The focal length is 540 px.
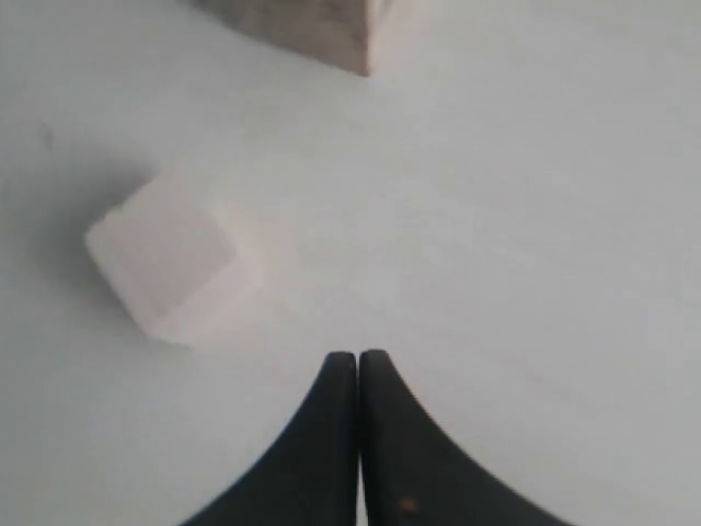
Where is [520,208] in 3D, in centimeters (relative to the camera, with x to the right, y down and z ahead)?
(8.4, -1.6, 26.5)

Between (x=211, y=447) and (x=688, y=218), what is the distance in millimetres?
248

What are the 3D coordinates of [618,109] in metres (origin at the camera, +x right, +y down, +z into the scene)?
(0.135, -0.066, 0.273)

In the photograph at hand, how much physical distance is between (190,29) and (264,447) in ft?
0.749

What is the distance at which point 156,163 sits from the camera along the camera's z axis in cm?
29.1

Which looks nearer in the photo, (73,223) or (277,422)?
(277,422)

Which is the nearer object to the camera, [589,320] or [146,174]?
[589,320]

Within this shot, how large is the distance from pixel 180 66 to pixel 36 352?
168 mm

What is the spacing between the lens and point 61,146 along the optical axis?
29.8 centimetres

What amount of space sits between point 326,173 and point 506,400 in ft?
0.458

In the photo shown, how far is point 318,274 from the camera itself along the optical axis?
269mm

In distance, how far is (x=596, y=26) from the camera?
0.286 m

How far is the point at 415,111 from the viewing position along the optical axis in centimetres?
28.3

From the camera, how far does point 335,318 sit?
0.862ft

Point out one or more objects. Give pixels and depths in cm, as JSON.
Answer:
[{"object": "pale cube", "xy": [173, 259], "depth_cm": 22.2}, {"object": "largest cube", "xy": [317, 27], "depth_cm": 26.0}]

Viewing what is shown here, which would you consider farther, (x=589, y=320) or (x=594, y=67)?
(x=594, y=67)

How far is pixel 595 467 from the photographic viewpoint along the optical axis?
235mm

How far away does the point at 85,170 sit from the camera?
294 mm
